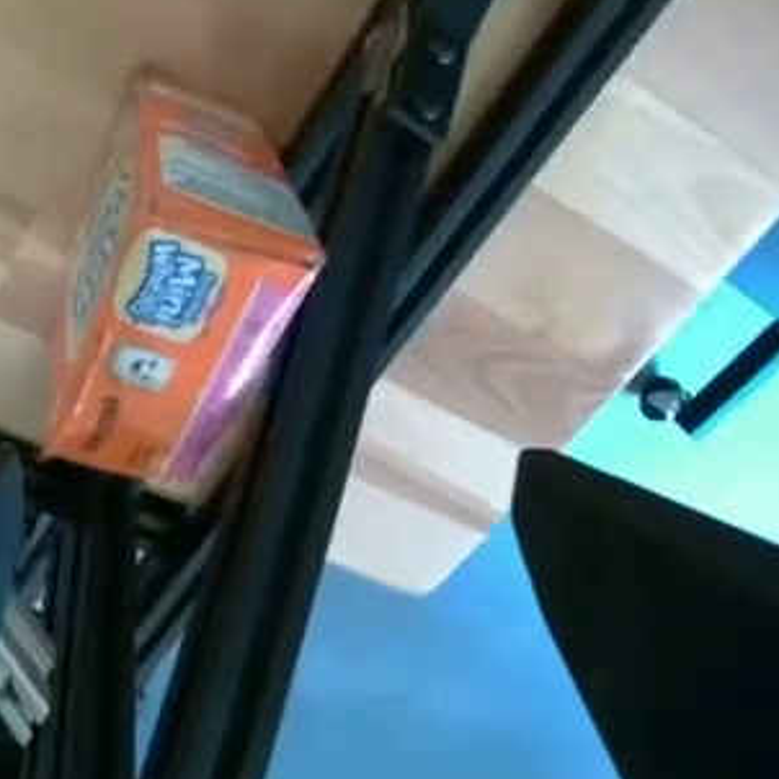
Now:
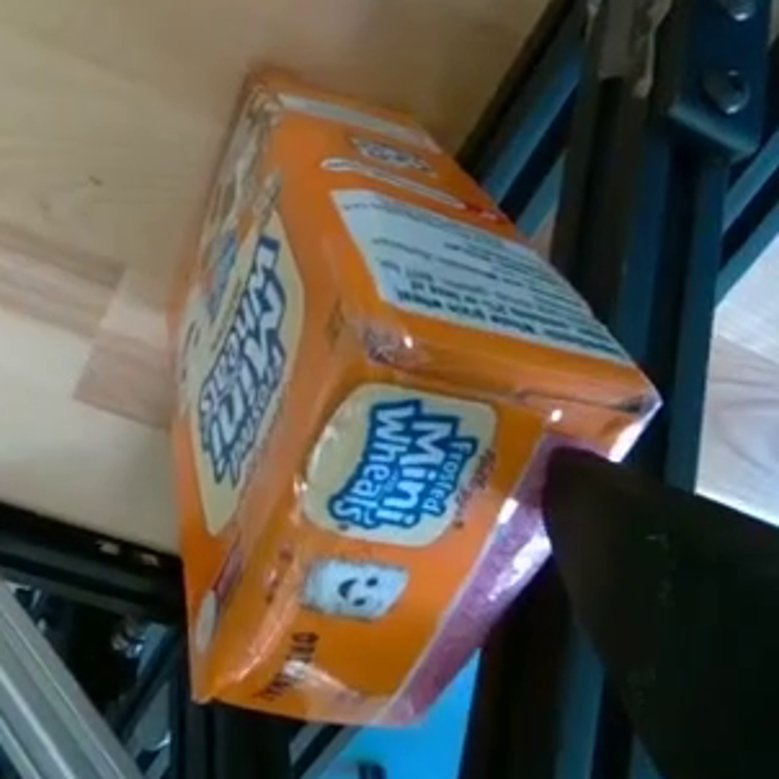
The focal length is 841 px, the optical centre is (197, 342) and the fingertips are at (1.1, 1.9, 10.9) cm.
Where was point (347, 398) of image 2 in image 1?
[137, 238]
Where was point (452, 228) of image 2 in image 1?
[231, 165]
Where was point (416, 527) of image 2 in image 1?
[180, 329]
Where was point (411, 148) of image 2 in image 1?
[235, 127]
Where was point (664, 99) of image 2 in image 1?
[388, 105]
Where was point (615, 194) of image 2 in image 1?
[355, 166]
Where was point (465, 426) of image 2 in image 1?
[209, 264]
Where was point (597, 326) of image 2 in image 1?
[306, 226]
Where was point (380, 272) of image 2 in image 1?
[168, 172]
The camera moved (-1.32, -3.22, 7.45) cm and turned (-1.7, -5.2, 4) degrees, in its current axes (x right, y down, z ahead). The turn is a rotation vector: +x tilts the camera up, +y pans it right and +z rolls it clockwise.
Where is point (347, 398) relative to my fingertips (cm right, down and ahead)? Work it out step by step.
In image 1: (137, 238)
Lens distortion: small
Without the rotation = (137, 238) rotated by (1.7, 5.2, -4) degrees = (205, 215)
Parallax in y = 215 - 398 = -183 px
Pixels from centre = 215 - 342 = -127 px
Depth = (focal length × move down - pixels from centre × move ahead) / parallax = (841 × (-3.22) - (-127) × 7.45) / (-183) = (-2708.02 - (-946.15)) / (-183) = -1761.87 / (-183) = 9.6 cm
Right of the camera = (x - centre x) × depth / focal length = (347 - 197) × 9.6 / 841 = 1.7 cm
Down from the camera = (y - centre y) × depth / focal length = (398 - 342) × 9.6 / 841 = 0.6 cm
From the fingertips = (right, down, depth) - fingertips = (1.7, 0.6, 9.6) - (1.1, 1.9, 10.9) = (0.6, -1.3, -1.3) cm
If I closed now, would that point be between the fingertips? maybe
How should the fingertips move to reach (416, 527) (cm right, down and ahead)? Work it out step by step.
In image 1: (180, 329)
Lens distortion: small
Without the rotation = (180, 329) rotated by (1.7, 5.2, -4) degrees = (255, 303)
Parallax in y = 303 - 527 = -224 px
Pixels from centre = 303 - 342 = -39 px
Depth = (focal length × move down - pixels from centre × move ahead) / parallax = (841 × (-3.22) - (-39) × 7.45) / (-224) = (-2708.02 - (-290.55)) / (-224) = -2417.47 / (-224) = 10.8 cm
Right of the camera = (x - centre x) × depth / focal length = (416 - 197) × 10.8 / 841 = 2.8 cm
Down from the camera = (y - centre y) × depth / focal length = (527 - 342) × 10.8 / 841 = 2.4 cm
From the fingertips = (right, down, depth) - fingertips = (2.8, 2.4, 10.8) - (1.1, 1.9, 10.9) = (1.7, 0.5, -0.1) cm
If I closed now, would that point be between the fingertips? yes
